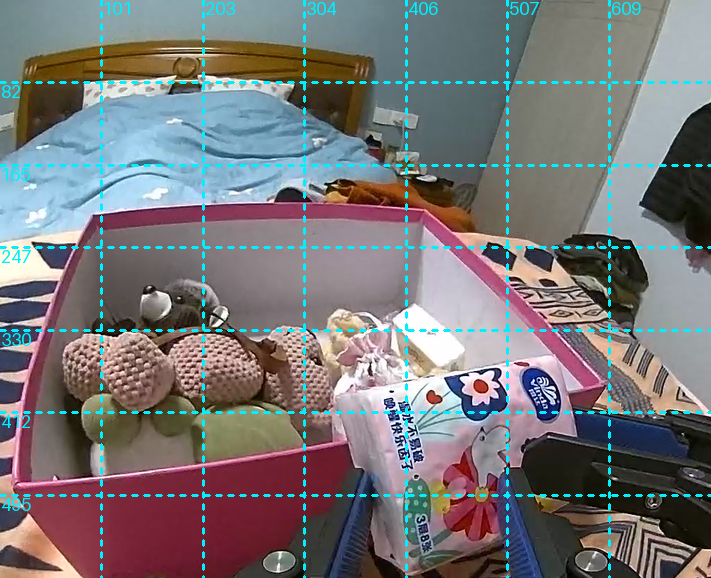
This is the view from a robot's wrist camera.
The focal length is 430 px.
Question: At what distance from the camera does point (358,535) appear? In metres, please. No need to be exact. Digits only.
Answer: 0.09

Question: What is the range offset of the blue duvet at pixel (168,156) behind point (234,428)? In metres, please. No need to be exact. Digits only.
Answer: 0.95

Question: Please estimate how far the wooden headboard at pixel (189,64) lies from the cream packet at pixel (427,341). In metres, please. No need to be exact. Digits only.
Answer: 2.01

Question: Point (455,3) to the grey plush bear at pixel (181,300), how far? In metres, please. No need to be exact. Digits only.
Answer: 2.31

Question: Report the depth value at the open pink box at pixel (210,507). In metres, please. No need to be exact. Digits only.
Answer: 0.14

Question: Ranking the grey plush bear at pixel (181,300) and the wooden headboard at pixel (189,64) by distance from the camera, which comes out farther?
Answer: wooden headboard

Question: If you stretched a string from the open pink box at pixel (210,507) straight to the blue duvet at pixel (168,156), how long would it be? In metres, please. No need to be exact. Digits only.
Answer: 1.23

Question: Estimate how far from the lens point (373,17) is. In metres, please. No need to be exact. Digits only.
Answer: 1.89

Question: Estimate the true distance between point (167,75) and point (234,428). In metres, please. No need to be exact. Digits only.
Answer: 2.03

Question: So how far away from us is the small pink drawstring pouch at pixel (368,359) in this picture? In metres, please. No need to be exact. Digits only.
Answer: 0.26

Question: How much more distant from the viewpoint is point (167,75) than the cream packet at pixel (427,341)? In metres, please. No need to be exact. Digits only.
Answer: 1.42

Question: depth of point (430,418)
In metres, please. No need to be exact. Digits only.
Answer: 0.11

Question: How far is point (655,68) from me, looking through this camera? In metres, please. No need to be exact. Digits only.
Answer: 1.33

